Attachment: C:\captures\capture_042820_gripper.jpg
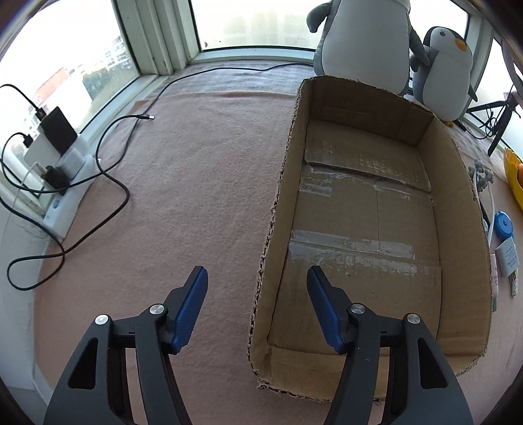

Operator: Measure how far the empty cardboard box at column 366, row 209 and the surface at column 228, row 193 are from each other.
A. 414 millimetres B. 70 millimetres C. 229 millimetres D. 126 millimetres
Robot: D
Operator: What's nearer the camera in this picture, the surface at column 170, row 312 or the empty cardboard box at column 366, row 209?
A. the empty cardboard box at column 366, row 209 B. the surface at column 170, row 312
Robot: B
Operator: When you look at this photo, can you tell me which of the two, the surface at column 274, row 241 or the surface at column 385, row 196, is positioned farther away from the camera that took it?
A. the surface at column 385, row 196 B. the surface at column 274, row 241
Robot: A
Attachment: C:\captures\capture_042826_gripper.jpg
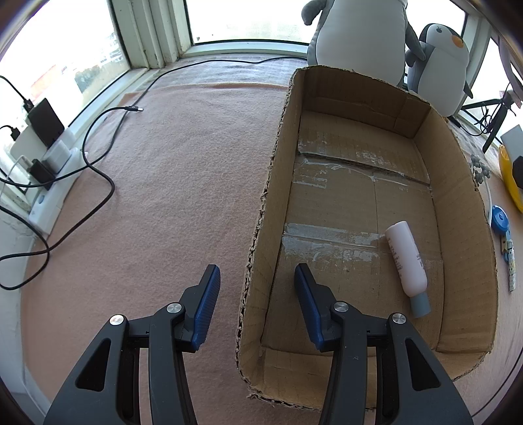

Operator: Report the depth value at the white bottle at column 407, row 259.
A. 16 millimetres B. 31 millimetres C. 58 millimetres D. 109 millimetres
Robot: D
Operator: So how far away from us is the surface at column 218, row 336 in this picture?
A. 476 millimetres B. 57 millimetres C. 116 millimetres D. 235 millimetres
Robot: C
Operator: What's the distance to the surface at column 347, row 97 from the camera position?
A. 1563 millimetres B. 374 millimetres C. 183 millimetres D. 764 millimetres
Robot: C
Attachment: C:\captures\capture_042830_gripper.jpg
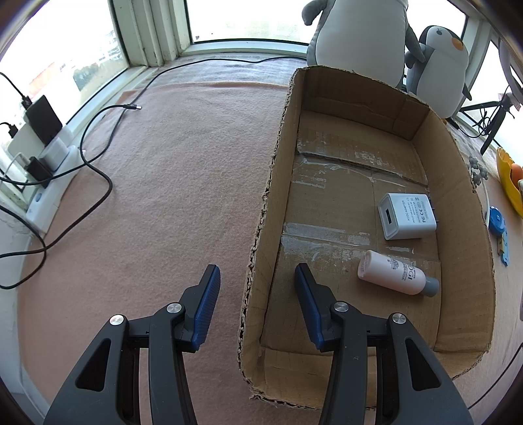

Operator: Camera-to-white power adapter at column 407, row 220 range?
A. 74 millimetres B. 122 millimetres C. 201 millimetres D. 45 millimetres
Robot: B
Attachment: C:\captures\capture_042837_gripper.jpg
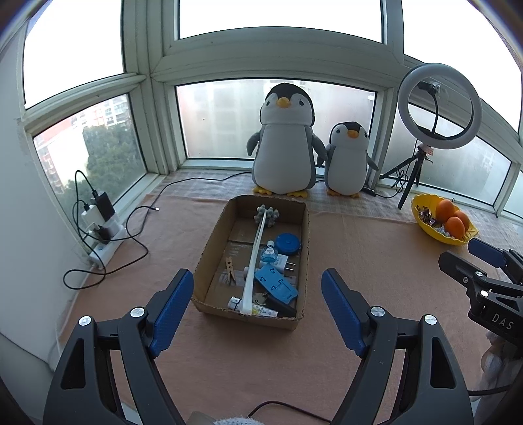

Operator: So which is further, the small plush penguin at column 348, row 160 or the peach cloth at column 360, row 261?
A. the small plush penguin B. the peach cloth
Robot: A
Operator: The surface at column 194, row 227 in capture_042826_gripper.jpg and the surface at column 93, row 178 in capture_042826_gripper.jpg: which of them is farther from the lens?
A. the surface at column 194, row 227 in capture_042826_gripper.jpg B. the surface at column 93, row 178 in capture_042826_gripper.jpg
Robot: B
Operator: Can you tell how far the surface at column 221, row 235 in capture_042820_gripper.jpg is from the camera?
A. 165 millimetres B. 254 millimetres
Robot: A
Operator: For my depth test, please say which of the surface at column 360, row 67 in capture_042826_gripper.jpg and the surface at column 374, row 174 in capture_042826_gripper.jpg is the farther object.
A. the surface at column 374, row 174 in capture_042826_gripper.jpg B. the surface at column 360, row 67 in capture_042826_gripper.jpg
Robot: B
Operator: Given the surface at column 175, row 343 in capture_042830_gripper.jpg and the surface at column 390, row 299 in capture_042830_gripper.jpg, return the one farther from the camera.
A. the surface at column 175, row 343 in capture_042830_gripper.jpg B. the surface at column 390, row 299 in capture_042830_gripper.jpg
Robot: B
